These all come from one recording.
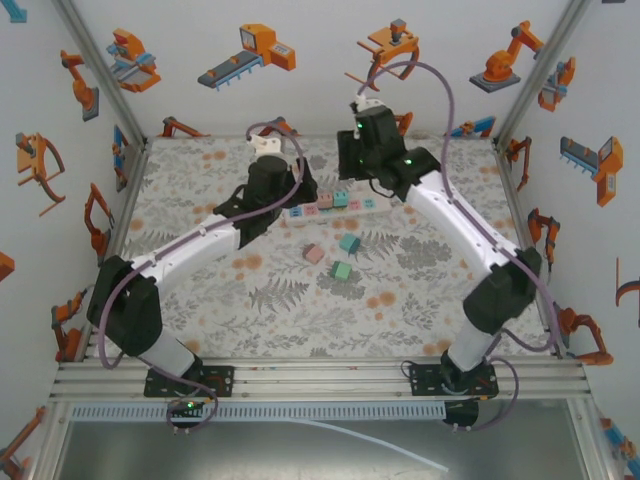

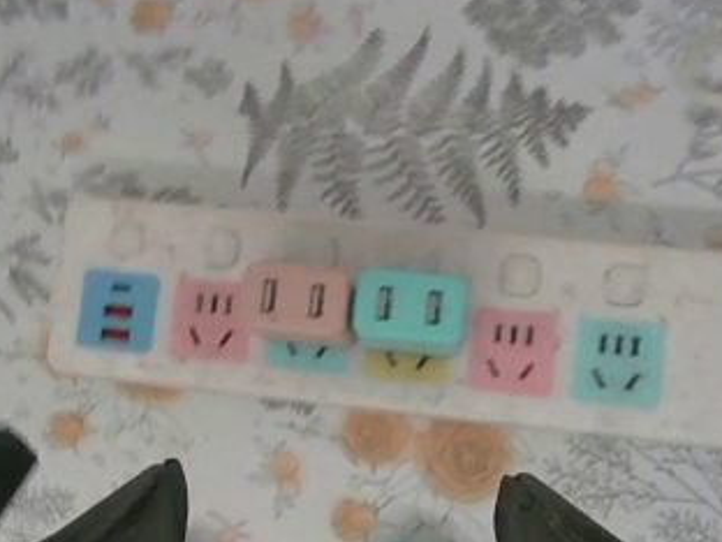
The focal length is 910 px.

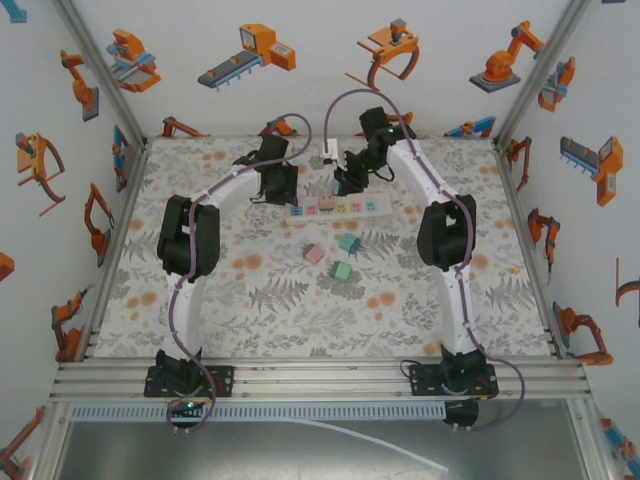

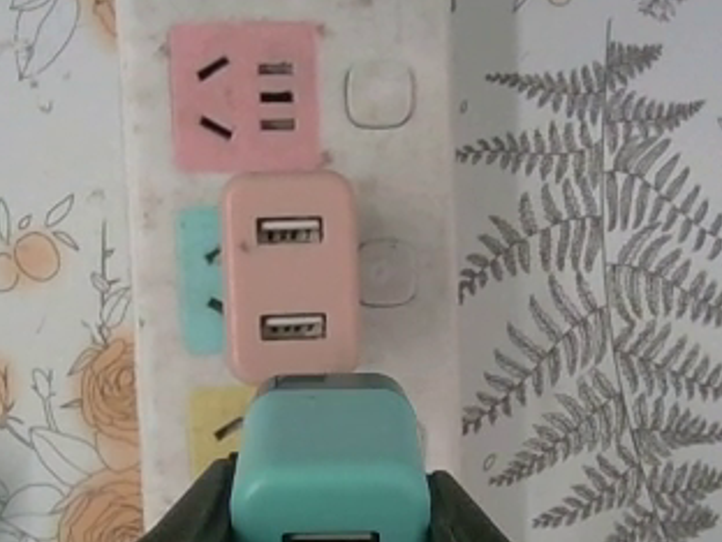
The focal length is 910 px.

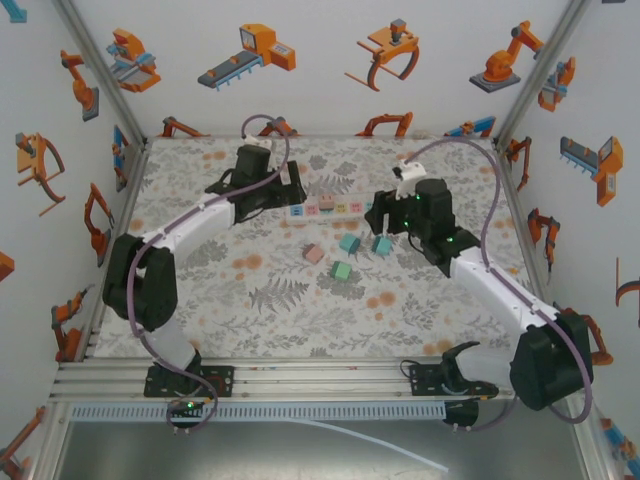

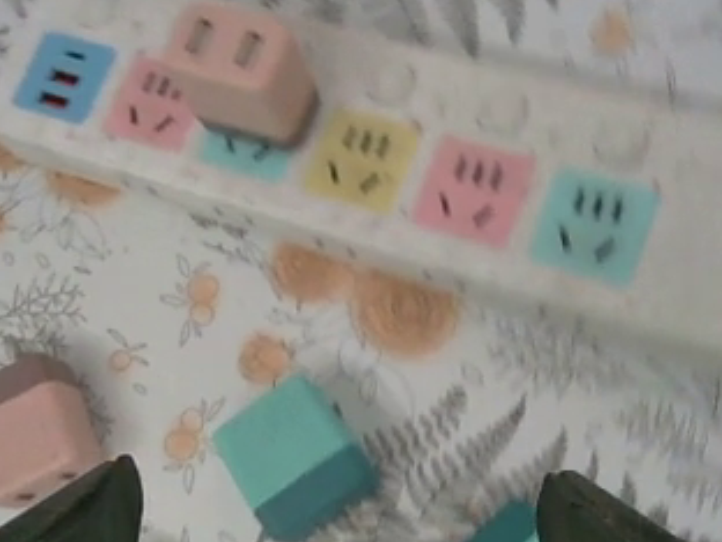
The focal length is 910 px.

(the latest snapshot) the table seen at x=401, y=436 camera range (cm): 32.2
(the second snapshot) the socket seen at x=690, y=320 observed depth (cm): 36.2
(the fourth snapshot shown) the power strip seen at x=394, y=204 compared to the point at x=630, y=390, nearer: power strip seen at x=394, y=204
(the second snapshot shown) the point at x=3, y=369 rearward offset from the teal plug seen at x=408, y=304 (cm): 9.3
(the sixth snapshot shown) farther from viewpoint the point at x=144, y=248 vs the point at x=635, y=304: point at x=144, y=248
